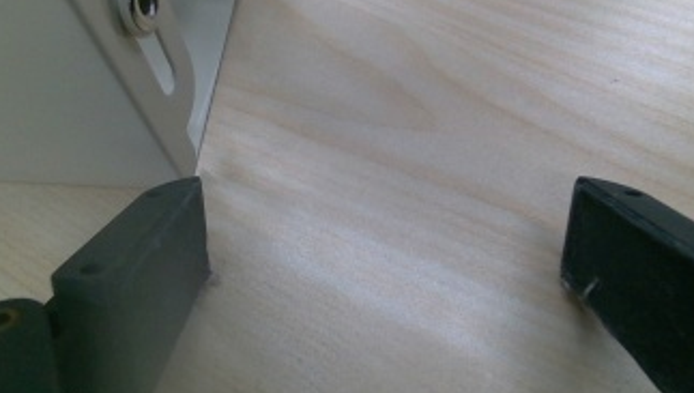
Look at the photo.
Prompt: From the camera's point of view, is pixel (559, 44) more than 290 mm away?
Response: No

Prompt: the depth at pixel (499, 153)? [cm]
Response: 11.7

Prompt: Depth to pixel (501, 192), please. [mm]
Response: 113

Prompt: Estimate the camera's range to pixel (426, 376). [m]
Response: 0.094

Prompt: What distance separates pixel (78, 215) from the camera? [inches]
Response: 4.3

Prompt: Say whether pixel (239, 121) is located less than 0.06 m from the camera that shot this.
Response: No

